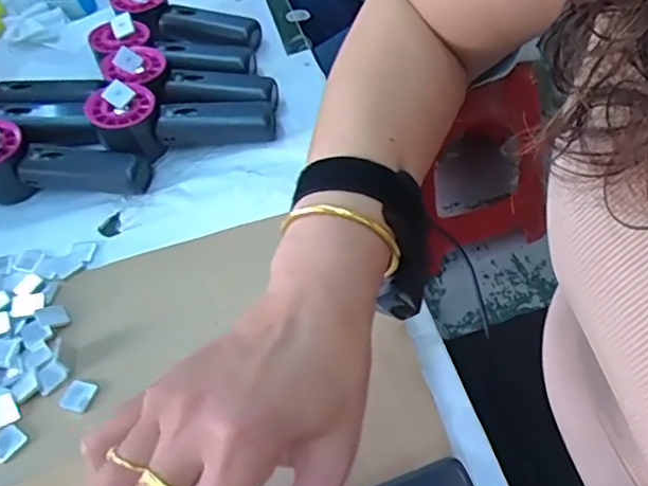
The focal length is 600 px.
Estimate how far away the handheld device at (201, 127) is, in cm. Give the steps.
Edge pixels: (82, 108), (275, 137)
Actual span ≈ 17.7 cm
Span in pixels = √((275 − 82)² + (137 − 108)²) = 195 px
Distance = focal length × actual span / span in pixels = 600 × 17.7 / 195 = 54.5 cm
